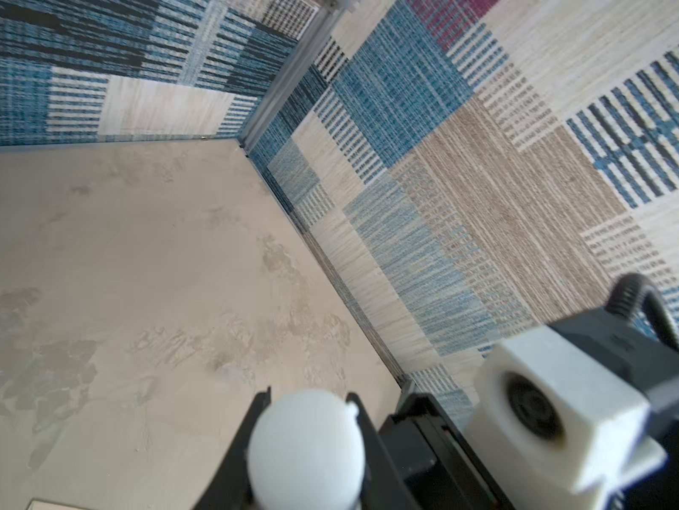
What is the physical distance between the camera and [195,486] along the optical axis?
1.083 feet

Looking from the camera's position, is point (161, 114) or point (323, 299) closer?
point (161, 114)

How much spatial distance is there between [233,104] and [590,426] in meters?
0.71

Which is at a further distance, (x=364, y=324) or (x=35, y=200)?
(x=364, y=324)

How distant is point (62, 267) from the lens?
12.56 inches

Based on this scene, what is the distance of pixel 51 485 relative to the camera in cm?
24.7

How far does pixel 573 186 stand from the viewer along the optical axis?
50.2 centimetres

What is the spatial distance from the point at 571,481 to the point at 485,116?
1.787 ft

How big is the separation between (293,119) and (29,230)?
1.754ft

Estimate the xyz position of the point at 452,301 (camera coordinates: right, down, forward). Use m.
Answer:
(0.237, 0.091, 0.652)

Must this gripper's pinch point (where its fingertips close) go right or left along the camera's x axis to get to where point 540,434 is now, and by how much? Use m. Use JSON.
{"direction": "right", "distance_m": 0.075}

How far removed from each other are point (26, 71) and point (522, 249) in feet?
2.57

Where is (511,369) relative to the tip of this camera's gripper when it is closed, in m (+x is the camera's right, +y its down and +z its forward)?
(0.069, -0.012, 0.011)

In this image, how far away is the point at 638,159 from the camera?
1.516 ft

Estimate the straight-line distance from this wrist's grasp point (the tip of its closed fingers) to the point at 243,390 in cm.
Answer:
38.4

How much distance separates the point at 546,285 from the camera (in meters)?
0.56

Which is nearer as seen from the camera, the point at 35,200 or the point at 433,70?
the point at 35,200

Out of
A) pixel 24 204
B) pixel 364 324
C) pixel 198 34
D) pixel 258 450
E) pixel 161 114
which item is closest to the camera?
pixel 258 450

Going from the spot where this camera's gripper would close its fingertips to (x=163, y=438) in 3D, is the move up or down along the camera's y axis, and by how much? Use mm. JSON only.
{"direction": "down", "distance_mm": 158}

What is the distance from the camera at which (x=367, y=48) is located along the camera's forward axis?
562mm

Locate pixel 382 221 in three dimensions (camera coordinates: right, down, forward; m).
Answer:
(0.093, -0.073, 0.664)

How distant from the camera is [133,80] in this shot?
16.08 inches

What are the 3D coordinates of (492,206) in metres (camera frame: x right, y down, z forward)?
(0.276, -0.085, 0.560)

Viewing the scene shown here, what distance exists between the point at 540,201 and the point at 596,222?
0.08 m

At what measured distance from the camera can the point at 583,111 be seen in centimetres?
46.8

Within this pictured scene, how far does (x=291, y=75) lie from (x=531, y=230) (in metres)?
0.57

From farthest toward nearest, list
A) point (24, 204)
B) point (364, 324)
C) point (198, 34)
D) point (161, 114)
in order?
point (364, 324) > point (161, 114) > point (198, 34) > point (24, 204)
